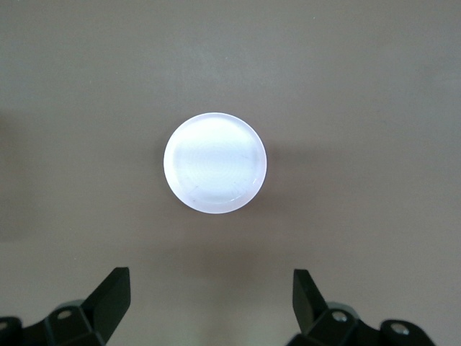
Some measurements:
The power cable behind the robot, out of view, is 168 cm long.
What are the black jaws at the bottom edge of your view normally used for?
Gripping and holding objects
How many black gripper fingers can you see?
Two
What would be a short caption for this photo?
Round white object between gripper fingers
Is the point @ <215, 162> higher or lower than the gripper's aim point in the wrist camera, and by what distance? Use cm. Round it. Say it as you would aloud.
four centimetres up
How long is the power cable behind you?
The power cable is 168 cm long.
